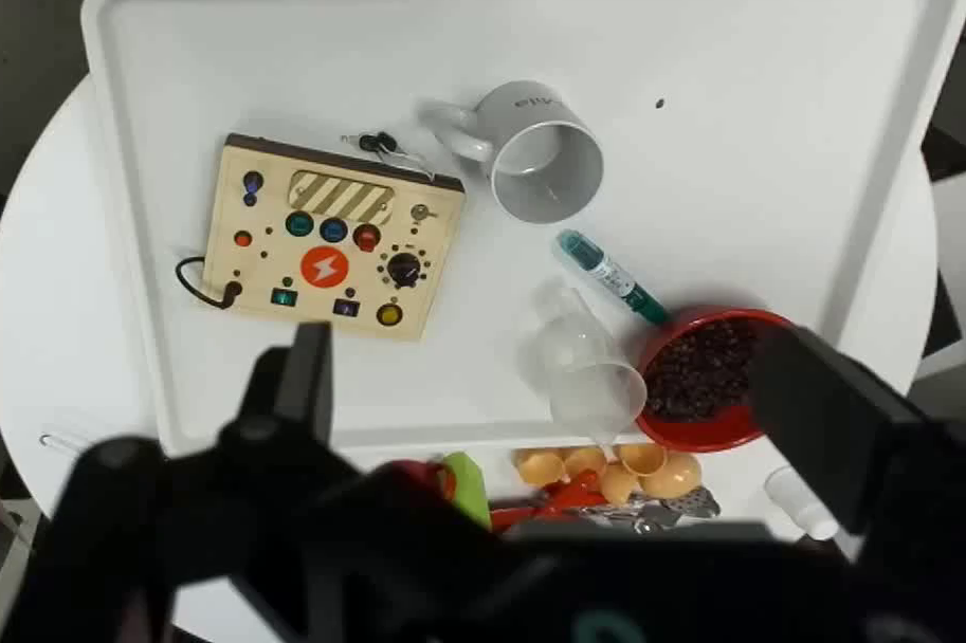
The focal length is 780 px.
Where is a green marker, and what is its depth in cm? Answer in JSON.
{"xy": [613, 278], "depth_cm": 67.4}
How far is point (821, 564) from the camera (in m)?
0.093
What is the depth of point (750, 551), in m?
0.094
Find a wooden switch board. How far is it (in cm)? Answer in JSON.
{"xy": [266, 278], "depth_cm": 65.0}
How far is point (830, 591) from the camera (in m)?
0.086
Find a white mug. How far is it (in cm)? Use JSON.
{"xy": [511, 117], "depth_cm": 56.0}
